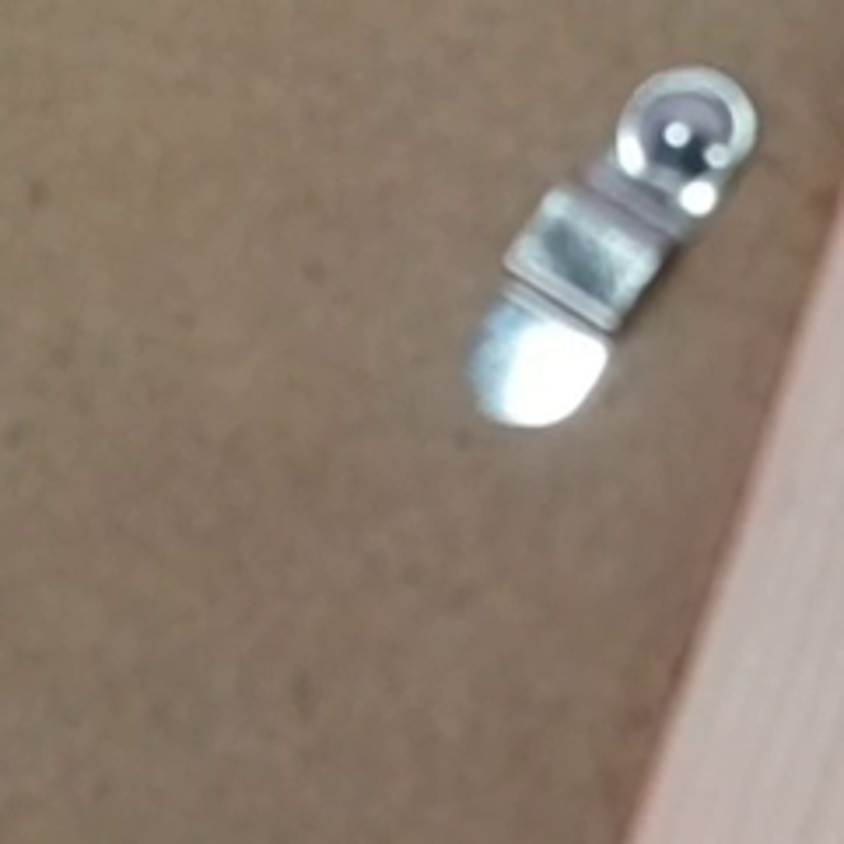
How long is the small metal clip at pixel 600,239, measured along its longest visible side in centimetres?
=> 2.6
